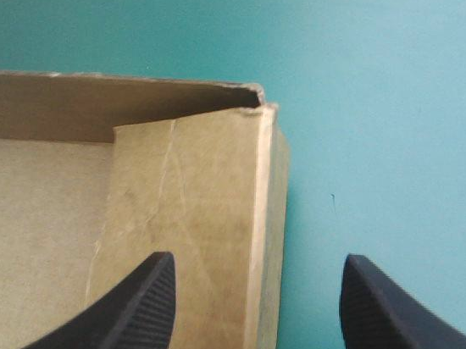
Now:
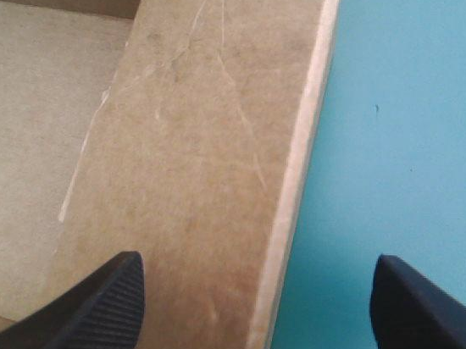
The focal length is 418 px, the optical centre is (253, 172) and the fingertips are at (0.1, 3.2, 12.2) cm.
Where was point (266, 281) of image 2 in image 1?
[250, 322]
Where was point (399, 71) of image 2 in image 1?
[345, 166]
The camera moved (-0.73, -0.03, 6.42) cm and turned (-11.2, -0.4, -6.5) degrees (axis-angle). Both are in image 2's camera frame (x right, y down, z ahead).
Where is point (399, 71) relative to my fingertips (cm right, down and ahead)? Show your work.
In image 1: (345, 166)
Lens distortion: small
Corrected for the turn = (345, 166) rotated by (11.2, 0.4, 6.5) degrees = (355, 94)
Shift in x = 355 - 399 = -44 px
Pixels from centre = 355 - 253 = 102 px
Depth = (focal length × move right - pixels from centre × move ahead) / shift = (418 × (-0.73) - 102 × 6.42) / (-44) = (-305.14 - 654.84) / (-44) = -959.98 / (-44) = 21.8 cm
Right of the camera = (x - centre x) × depth / focal length = (399 - 253) × 21.8 / 418 = 7.6 cm
Down from the camera = (y - centre y) × depth / focal length = (71 - 172) × 21.8 / 418 = -5.3 cm
From the fingertips = (right, down, depth) - fingertips = (7.6, -5.3, 21.8) - (0.1, 3.2, 12.2) = (7.5, -8.5, 9.6) cm
Between the fingers? no
